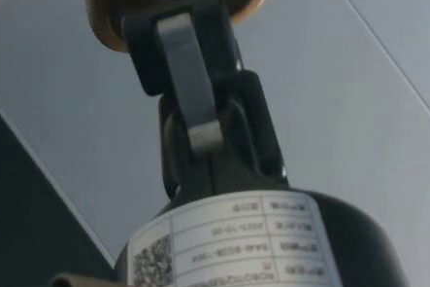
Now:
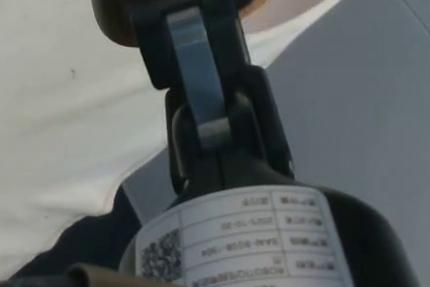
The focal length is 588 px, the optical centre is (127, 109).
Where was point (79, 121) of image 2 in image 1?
out of view
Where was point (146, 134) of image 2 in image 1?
out of view
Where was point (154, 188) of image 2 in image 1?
out of view
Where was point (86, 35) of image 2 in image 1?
out of view
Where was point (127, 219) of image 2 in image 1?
out of view
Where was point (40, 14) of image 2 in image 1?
out of view
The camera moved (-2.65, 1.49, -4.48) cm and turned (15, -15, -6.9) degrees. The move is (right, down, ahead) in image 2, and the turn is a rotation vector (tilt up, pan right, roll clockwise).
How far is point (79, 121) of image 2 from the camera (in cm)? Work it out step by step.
Same point in image 1: out of view, so can't triangulate
Depth ≈ 51.3 cm
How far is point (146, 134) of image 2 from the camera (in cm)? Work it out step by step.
Same point in image 1: out of view, so can't triangulate
Depth ≈ 63.0 cm
